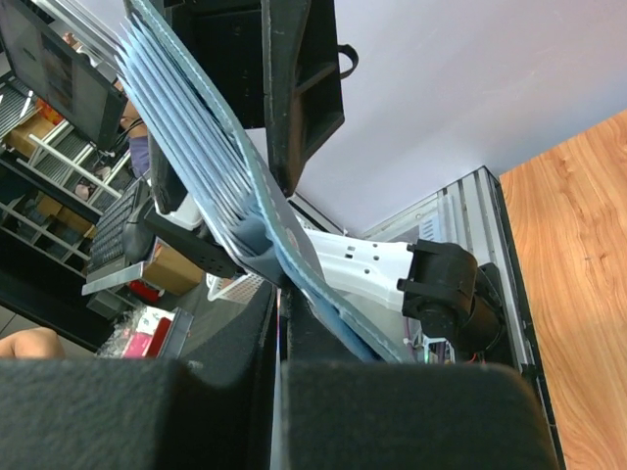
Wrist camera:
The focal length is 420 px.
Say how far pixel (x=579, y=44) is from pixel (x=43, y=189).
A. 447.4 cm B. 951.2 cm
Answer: A.
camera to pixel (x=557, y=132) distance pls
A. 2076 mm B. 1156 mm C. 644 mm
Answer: C.
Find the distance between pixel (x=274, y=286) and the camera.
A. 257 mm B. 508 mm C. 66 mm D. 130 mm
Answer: D.
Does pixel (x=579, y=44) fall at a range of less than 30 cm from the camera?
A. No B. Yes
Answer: A.
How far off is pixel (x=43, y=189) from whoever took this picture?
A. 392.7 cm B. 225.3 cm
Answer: A.
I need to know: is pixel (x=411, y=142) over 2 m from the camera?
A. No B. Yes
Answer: A.
